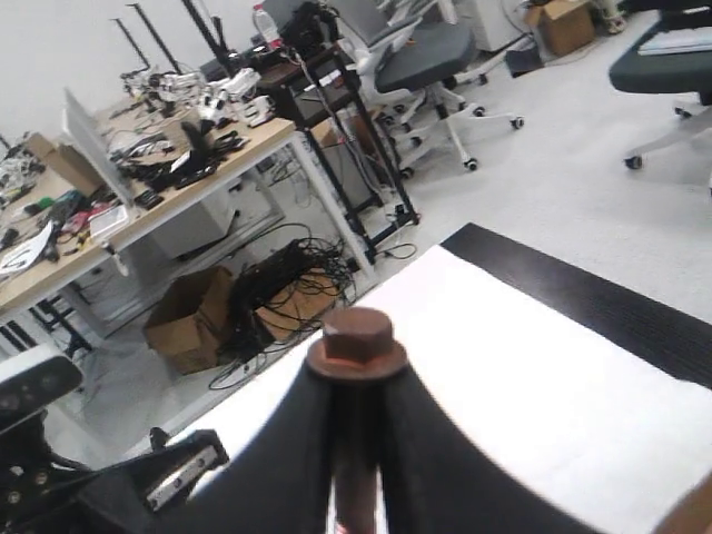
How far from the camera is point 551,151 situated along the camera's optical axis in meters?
2.437

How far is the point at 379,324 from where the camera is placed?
0.106 metres

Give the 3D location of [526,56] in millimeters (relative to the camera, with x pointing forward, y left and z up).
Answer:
(3400, -1055, 1159)

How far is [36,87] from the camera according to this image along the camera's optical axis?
4.091 metres

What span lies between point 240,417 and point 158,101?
3.026 m

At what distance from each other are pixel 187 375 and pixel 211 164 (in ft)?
3.161

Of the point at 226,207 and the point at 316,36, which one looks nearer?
the point at 316,36

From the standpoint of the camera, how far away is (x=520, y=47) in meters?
3.543

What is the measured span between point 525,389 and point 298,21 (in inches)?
69.29

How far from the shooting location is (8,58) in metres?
3.944

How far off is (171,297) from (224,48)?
105.8 cm

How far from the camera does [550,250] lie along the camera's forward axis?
6.249 ft

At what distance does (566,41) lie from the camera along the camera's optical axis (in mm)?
3148

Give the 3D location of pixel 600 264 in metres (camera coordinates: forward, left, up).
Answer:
(1.744, -0.776, -0.070)

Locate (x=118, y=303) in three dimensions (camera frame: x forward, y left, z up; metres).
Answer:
(3.137, 1.370, -0.349)

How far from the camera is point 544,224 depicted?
2.043 m

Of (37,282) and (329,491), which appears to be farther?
(37,282)

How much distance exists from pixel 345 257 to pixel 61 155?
116.1 centimetres

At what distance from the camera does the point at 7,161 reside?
305.6 cm

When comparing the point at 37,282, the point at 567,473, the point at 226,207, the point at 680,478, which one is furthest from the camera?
the point at 226,207

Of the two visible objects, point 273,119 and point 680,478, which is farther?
point 273,119

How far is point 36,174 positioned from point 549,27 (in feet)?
10.210

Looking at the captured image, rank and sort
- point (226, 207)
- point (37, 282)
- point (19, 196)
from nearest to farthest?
1. point (37, 282)
2. point (19, 196)
3. point (226, 207)
